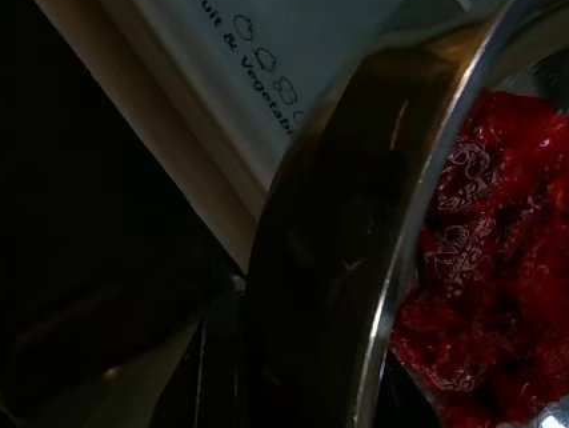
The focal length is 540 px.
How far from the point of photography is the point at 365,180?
67 millimetres

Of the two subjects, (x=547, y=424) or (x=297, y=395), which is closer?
(x=297, y=395)

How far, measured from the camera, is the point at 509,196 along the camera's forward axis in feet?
0.432

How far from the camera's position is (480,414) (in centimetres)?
14.4

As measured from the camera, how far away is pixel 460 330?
136 millimetres

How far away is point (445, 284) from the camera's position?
0.133 metres

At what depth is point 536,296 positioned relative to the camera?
0.140 m

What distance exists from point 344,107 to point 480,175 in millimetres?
65

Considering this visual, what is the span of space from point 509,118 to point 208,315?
3.45 inches

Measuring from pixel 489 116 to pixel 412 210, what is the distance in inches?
3.00

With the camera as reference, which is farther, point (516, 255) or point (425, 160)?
point (516, 255)

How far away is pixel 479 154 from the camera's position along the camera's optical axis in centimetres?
12.7

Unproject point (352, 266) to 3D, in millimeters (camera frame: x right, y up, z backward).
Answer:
(8, -6, -67)

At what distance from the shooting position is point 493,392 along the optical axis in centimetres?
14.4

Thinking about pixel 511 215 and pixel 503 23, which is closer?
pixel 503 23

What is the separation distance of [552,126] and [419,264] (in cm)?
4.5

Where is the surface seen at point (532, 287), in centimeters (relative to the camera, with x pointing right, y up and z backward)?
(6.0, -1.8, -13.9)

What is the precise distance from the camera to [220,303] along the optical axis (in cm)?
8.7

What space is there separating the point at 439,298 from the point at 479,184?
0.029 metres

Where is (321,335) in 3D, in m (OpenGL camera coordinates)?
(0.005, -0.015, -0.069)

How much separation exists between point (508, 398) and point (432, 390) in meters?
0.021
